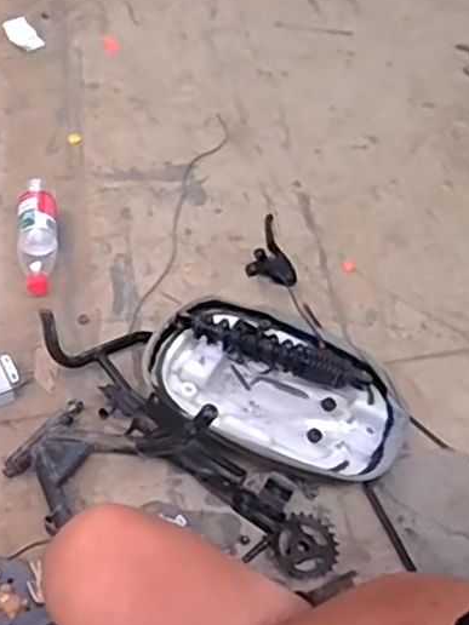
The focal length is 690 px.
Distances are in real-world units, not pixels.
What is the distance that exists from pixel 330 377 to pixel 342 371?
20mm

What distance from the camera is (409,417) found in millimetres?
1011

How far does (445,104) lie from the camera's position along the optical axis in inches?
60.35

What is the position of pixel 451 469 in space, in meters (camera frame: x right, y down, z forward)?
(0.292, 0.218, 0.981)

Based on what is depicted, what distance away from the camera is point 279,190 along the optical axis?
1.32 meters

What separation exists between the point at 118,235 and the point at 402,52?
32.58 inches

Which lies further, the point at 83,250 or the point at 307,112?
the point at 307,112

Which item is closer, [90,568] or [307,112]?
[90,568]

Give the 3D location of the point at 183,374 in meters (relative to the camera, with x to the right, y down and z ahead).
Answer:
(-0.075, 0.091, 0.989)

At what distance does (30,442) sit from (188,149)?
0.71 metres

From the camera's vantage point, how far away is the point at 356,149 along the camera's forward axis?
1.42 m

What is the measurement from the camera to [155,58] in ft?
4.99

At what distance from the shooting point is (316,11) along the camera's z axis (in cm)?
170.3

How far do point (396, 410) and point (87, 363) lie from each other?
44.6cm

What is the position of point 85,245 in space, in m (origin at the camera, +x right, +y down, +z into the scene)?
(-0.256, -0.113, 1.172)

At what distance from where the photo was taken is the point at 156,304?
1.12 m

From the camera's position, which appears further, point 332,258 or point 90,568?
point 332,258

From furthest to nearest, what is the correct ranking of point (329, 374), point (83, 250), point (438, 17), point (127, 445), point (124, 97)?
point (438, 17), point (124, 97), point (83, 250), point (329, 374), point (127, 445)

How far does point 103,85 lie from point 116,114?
93 millimetres

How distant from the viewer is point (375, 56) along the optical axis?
1625 millimetres

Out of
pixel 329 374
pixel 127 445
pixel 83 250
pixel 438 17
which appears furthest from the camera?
pixel 438 17

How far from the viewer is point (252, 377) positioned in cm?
103.0

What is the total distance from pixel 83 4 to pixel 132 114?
0.39 m
